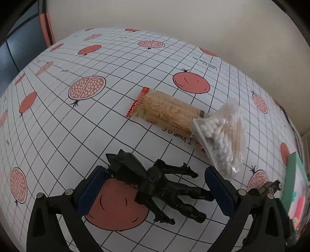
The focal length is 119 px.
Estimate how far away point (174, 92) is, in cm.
17.3
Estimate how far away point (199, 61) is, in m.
0.236
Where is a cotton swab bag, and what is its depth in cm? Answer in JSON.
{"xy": [222, 135], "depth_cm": 9.8}
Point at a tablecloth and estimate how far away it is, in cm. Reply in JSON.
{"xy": [97, 124], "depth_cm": 13.7}
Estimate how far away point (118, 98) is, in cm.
15.8
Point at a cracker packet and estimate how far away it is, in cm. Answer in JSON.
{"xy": [164, 111], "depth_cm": 12.4}
